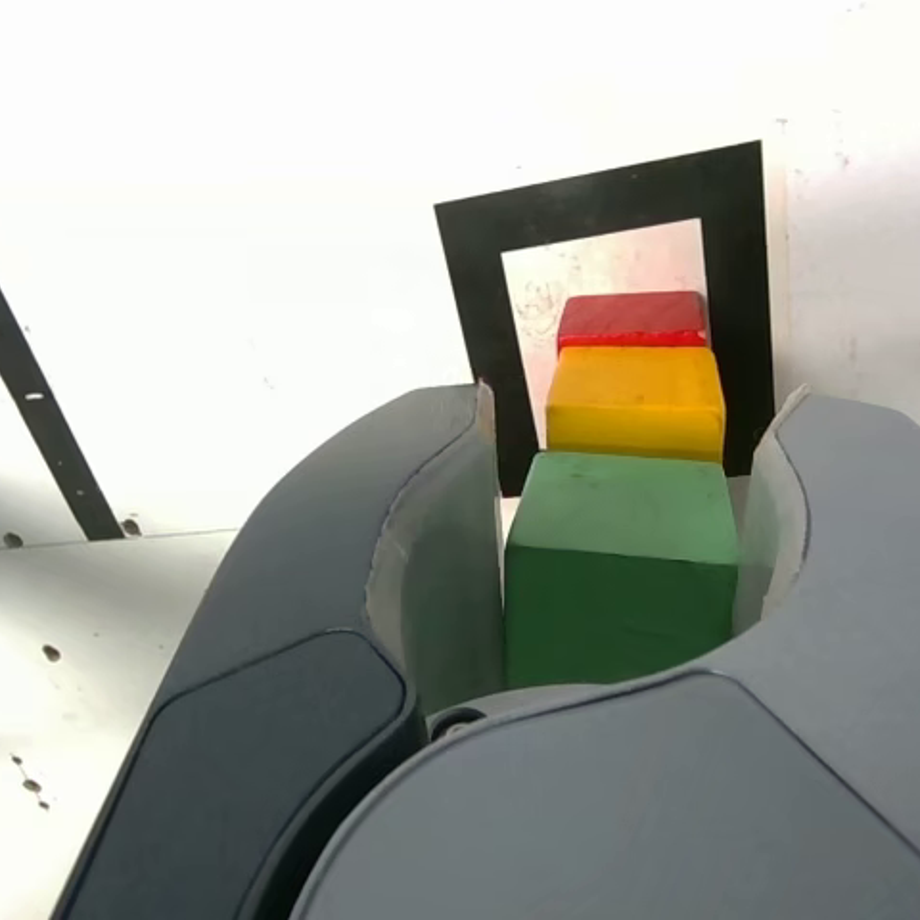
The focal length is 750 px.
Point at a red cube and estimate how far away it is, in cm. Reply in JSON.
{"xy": [631, 322], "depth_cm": 20.9}
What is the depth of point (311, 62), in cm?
22.1
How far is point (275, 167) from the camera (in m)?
0.24
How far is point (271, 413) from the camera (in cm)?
28.1
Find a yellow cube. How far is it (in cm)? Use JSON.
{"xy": [635, 405], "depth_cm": 17.0}
